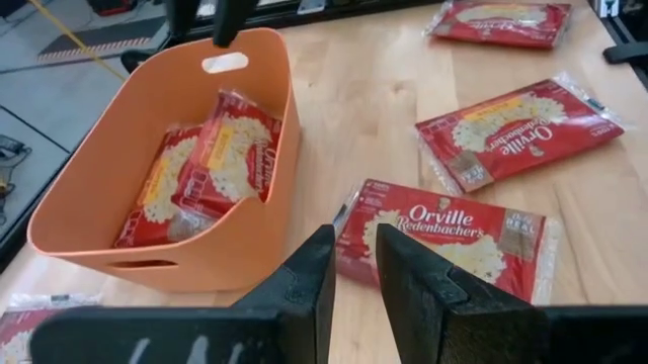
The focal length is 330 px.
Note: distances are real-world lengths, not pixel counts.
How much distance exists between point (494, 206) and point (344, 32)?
15.97 inches

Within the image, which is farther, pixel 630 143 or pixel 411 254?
pixel 630 143

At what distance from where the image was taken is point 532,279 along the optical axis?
0.809 ft

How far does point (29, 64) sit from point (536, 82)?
4424 millimetres

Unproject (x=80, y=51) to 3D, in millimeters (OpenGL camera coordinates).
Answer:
(-2388, 1305, -3148)

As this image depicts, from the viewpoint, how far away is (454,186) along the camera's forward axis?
31.8 cm

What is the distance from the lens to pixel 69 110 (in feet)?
8.045

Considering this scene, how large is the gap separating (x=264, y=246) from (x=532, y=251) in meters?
0.217

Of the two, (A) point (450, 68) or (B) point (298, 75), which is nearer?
(A) point (450, 68)

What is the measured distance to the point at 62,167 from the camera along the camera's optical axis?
18.88 inches

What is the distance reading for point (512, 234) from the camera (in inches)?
10.57

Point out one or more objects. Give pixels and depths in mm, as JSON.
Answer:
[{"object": "bag", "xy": [444, 238], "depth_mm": 276}]

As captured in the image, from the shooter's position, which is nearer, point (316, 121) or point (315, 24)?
point (316, 121)

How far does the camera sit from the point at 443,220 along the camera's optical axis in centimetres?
28.7

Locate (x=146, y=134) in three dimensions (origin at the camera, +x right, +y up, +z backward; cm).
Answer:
(-20.8, 5.8, -37.7)

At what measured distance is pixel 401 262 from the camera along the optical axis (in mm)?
79

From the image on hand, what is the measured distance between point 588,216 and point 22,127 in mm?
3354

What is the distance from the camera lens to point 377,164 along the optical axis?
36.2 centimetres
